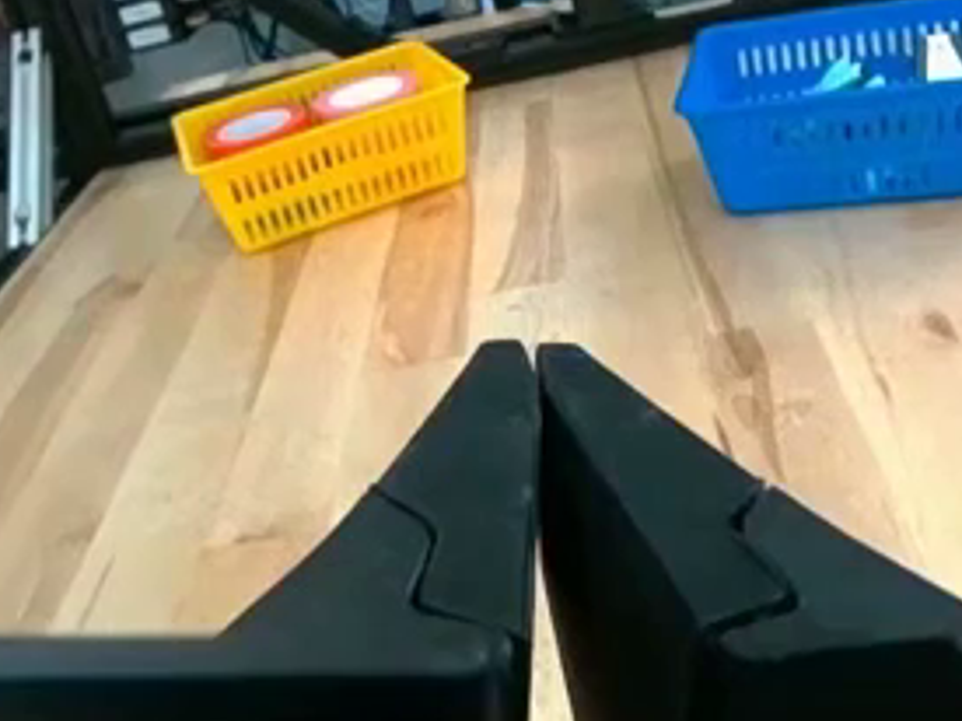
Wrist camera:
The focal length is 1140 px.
1. Which side of the blue bin at [806, 148] would you tap to send it away from the middle of the picture, right or left?
left
2. From the viewpoint of someone looking out from the camera, is the blue bin at [806, 148] on their right or left?
right
